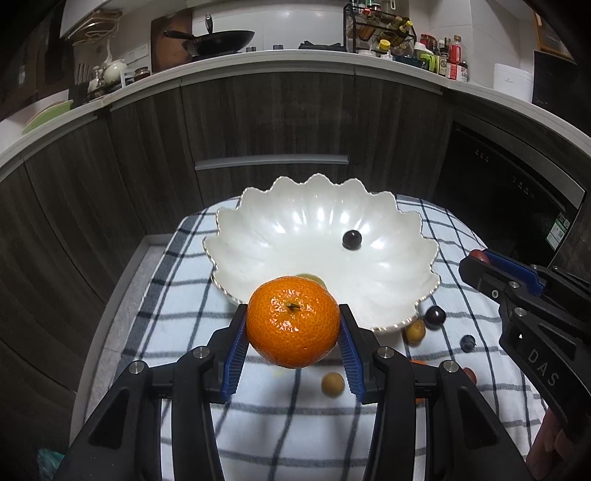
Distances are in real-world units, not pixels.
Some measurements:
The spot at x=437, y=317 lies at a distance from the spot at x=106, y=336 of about 1.076 m.
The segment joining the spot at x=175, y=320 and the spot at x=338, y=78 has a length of 0.781 m.
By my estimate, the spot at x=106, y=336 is 0.658 m from the camera.
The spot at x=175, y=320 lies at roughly 0.242 m from the camera.
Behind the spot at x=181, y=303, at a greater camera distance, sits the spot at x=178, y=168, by 0.522 m.
